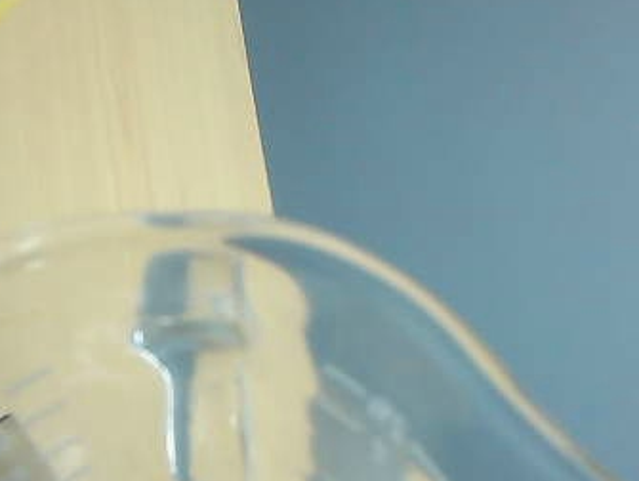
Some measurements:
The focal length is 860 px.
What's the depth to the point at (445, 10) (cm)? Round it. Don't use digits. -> seventy-three centimetres
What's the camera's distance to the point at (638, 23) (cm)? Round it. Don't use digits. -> sixty-nine centimetres
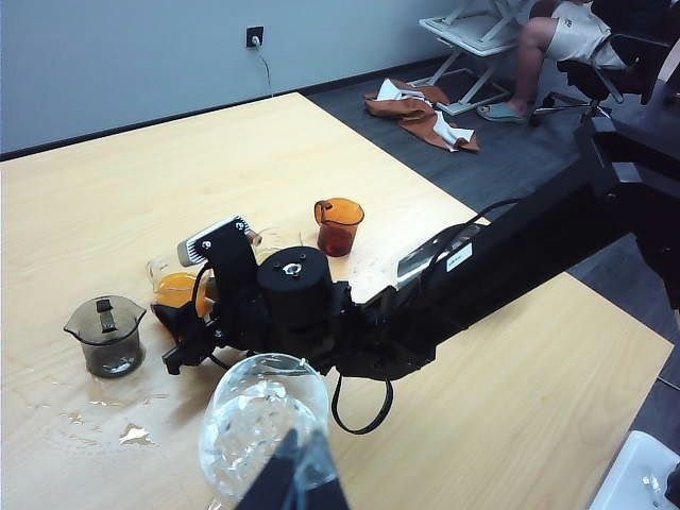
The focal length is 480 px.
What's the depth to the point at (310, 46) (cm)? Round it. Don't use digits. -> two hundred sixty-two centimetres
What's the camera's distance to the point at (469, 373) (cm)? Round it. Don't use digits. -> fifty-six centimetres
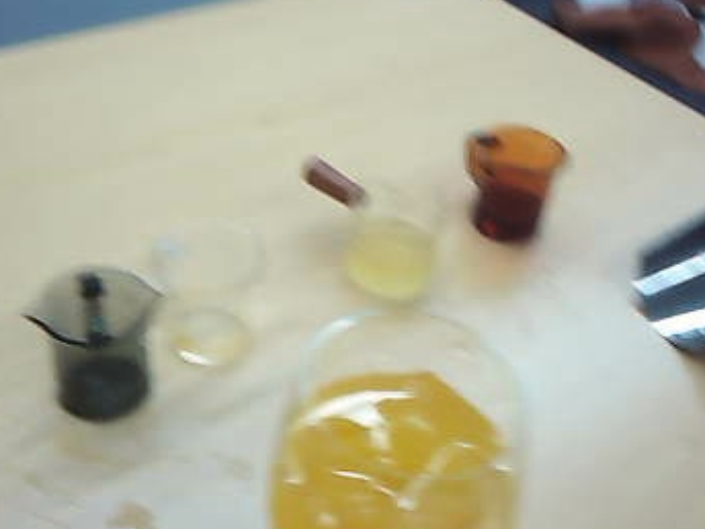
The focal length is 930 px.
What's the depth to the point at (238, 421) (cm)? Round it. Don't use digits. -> fifty-one centimetres
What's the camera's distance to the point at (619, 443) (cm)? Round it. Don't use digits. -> fifty-three centimetres
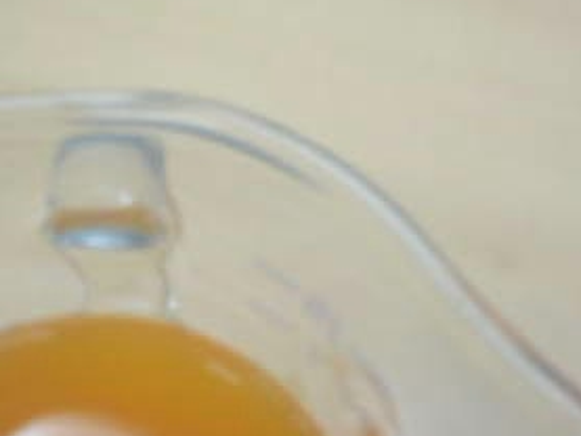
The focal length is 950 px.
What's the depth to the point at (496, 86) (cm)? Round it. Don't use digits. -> forty centimetres
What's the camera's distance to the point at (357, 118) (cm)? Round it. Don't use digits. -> thirty-eight centimetres
